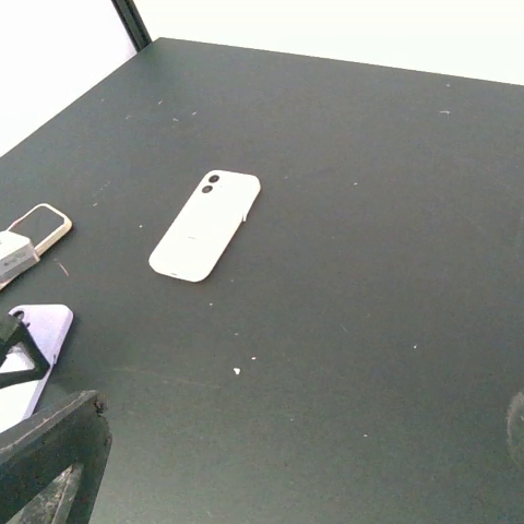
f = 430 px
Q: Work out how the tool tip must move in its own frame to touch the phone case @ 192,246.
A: 12.2 centimetres left / 11.5 centimetres down / 35.3 centimetres forward
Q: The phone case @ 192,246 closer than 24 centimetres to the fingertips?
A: No
